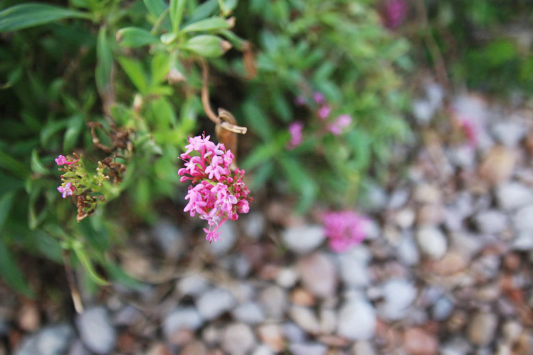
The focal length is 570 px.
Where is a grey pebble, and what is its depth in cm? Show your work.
Pixel: (303, 238)
Edges: (282, 239), (325, 236)
Size in the image = √((325 − 282)² + (239 − 236)²) = 43 px
Physical size ≈ 3.5 cm
Distance = focal length × physical size ÷ size in the image = 570 × 3.5 ÷ 43 = 46.4 cm
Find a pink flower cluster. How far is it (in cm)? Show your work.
Pixel: (212, 185)
Edges: (199, 136), (219, 237)
Size in the image = √((219 − 199)² + (237 − 136)²) = 103 px
Physical size ≈ 4.7 cm
Distance = focal length × physical size ÷ size in the image = 570 × 4.7 ÷ 103 = 26.0 cm
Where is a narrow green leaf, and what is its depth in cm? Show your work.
Pixel: (102, 61)
Edges: (102, 26), (103, 92)
Size in the image = √((103 − 102)² + (92 − 26)²) = 66 px
Physical size ≈ 3.9 cm
Distance = focal length × physical size ÷ size in the image = 570 × 3.9 ÷ 66 = 33.7 cm
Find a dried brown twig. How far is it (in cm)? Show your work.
Pixel: (221, 119)
Edges: (198, 60), (236, 166)
Size in the image = √((236 − 198)² + (166 − 60)²) = 113 px
Physical size ≈ 6.1 cm
Distance = focal length × physical size ÷ size in the image = 570 × 6.1 ÷ 113 = 30.8 cm
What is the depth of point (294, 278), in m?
0.455
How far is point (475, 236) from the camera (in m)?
0.497
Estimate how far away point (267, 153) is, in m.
0.414
